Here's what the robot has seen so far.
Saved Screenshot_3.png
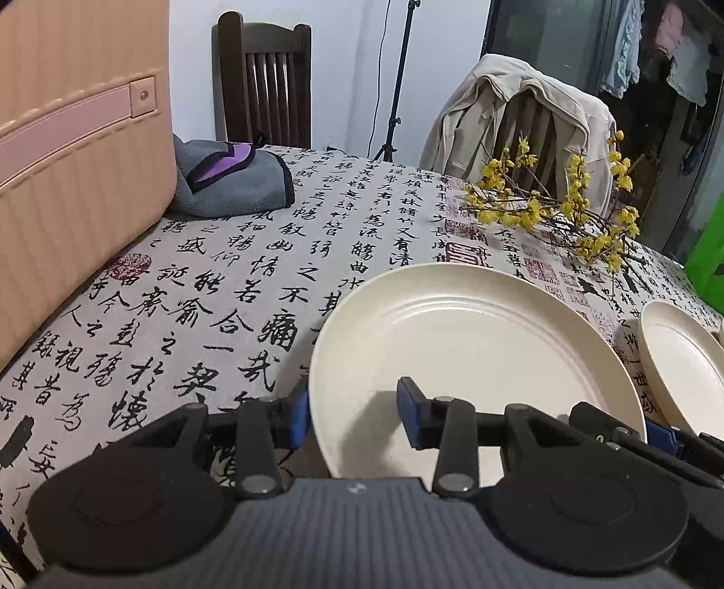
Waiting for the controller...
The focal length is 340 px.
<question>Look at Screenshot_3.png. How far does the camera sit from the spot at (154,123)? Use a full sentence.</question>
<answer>The z-distance from the camera to the spot at (154,123) is 20.8 cm.</answer>
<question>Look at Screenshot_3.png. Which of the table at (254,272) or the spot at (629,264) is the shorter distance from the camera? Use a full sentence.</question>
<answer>Of the two, the table at (254,272) and the spot at (629,264), the one nearest the camera is the table at (254,272).</answer>
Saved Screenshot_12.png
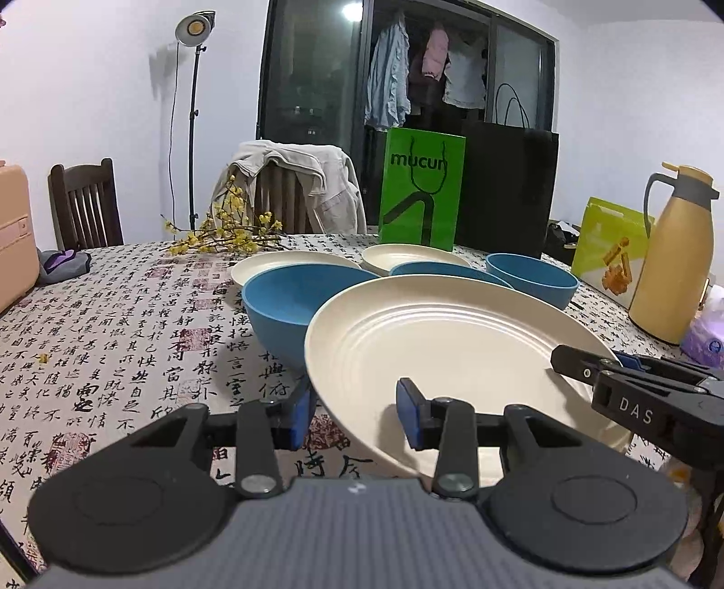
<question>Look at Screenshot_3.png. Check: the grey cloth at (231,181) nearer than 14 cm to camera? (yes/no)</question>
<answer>no</answer>
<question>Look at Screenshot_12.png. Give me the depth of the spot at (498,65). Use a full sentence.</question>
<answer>Along the camera's viewing axis, the spot at (498,65) is 212.9 cm out.</answer>
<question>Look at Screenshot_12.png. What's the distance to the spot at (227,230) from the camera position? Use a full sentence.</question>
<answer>In camera coordinates, the spot at (227,230) has a depth of 64.8 cm.</answer>
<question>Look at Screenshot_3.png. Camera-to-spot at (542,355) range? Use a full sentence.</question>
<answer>The distance from the camera to the spot at (542,355) comes out to 20.4 cm.</answer>
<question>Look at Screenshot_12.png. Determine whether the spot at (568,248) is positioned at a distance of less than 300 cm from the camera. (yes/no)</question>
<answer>yes</answer>
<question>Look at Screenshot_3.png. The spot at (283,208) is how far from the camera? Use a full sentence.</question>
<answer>The distance between the lens and the spot at (283,208) is 32.5 cm.</answer>
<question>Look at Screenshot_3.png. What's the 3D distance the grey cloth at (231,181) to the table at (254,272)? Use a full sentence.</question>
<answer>Measured point to point, the grey cloth at (231,181) and the table at (254,272) are 13.8 cm apart.</answer>
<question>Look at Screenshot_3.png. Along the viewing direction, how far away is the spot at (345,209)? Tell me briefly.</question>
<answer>The spot at (345,209) sits 33.8 cm from the camera.</answer>
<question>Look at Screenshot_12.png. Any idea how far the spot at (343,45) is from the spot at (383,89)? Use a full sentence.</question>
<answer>The straight-line distance between the spot at (343,45) and the spot at (383,89) is 69.4 cm.</answer>
